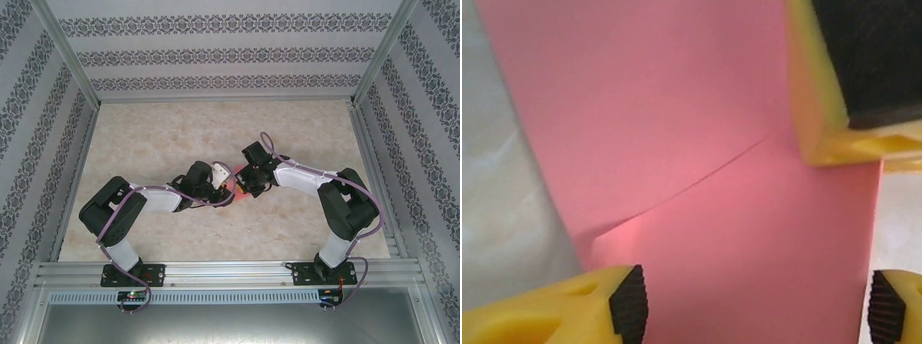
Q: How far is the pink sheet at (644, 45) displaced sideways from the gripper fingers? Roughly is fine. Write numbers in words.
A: three centimetres left
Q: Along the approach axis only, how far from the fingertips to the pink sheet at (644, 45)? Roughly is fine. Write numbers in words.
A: seven centimetres
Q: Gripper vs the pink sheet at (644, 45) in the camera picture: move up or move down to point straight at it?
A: up
